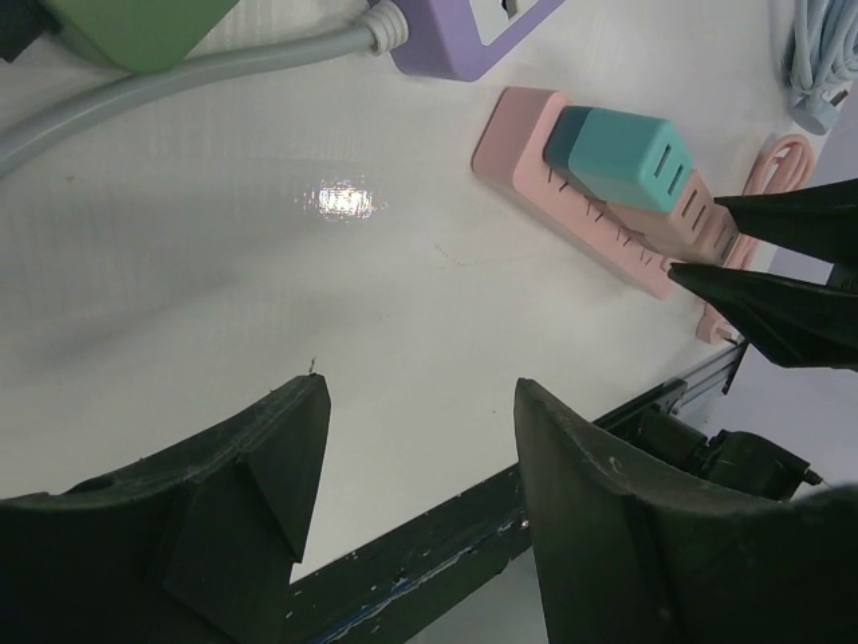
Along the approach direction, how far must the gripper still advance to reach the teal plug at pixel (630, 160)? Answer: Around 8.8 centimetres to go.
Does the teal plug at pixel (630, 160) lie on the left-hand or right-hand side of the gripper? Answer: Easy: right.
